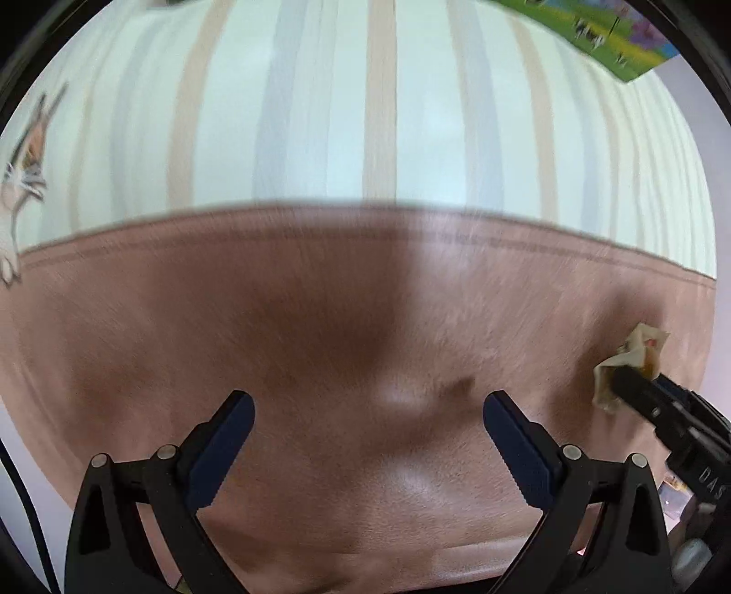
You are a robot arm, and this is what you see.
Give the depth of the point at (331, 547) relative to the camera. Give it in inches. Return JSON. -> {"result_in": 6.4}
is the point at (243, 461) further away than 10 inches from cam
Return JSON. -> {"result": false}
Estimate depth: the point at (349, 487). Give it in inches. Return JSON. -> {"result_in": 6.0}
